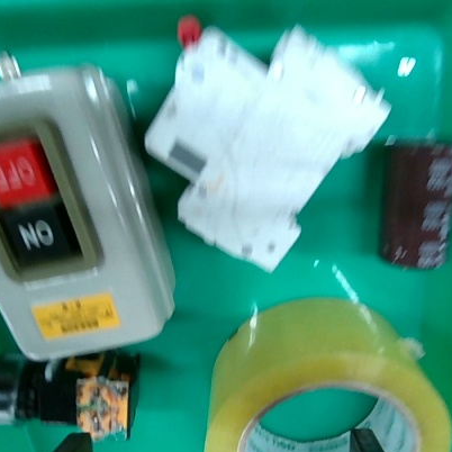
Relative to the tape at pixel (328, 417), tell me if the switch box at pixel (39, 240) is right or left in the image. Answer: left
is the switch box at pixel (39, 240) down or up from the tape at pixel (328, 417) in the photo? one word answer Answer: up
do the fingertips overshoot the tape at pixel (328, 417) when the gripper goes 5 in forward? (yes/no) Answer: yes
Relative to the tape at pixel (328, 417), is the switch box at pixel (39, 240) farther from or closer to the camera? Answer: closer
